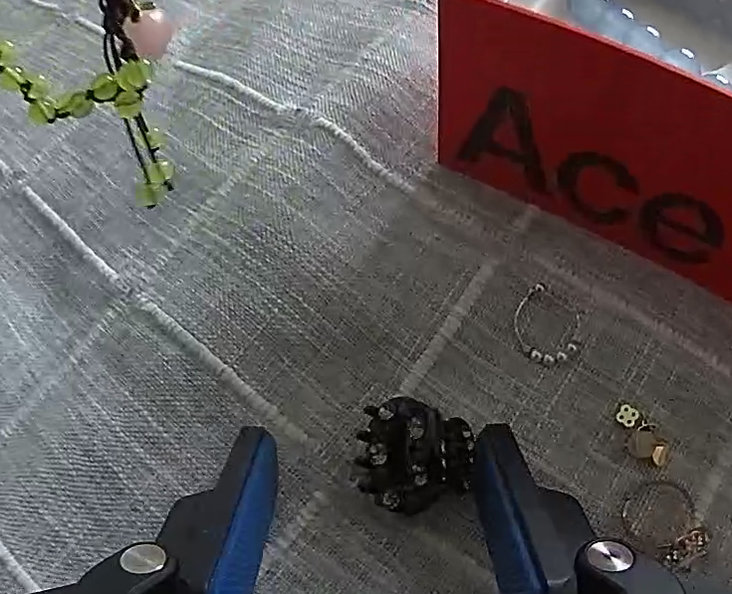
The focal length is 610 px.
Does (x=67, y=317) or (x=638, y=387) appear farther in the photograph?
(x=67, y=317)

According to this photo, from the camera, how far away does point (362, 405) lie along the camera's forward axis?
0.438 ft

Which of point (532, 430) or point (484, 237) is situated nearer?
point (532, 430)

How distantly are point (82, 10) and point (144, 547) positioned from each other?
9.38 inches

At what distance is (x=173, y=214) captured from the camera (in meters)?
0.164

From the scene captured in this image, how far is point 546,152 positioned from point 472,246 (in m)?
0.030

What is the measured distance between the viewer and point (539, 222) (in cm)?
15.5

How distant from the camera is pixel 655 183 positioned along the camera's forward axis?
0.126 m

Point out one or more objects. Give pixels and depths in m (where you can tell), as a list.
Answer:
- black hair clip (410, 453): 0.119 m
- blue bead bracelet (694, 35)
- ring (659, 512)
- thin chain (545, 333)
- red box (724, 224): 0.122 m
- grey bedspread (77, 333): 0.148 m

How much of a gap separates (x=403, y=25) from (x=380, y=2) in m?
0.018

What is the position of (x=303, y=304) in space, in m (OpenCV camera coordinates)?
(-0.015, 0.002, 0.146)

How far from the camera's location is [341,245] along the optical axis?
15.4 cm

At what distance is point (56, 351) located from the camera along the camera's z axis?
14.5cm

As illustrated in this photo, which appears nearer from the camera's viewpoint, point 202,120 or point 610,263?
point 610,263

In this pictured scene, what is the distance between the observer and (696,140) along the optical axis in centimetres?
11.1

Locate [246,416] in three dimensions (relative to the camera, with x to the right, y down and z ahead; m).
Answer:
(-0.027, 0.027, 0.134)

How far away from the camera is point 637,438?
0.123 metres

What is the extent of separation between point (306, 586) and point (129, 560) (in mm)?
48
